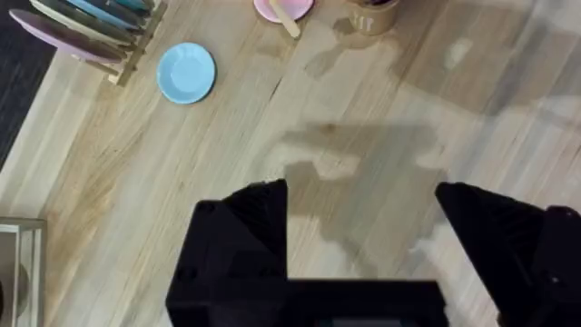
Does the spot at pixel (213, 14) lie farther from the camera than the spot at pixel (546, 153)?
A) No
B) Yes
B
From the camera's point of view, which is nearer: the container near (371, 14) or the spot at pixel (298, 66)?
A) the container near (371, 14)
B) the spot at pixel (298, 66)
A
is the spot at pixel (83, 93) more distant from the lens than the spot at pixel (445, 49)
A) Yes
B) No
A
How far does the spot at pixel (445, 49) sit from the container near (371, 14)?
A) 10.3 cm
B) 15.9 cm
A
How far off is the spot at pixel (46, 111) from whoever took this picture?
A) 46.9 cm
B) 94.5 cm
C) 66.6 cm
A
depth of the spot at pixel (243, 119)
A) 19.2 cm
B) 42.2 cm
B
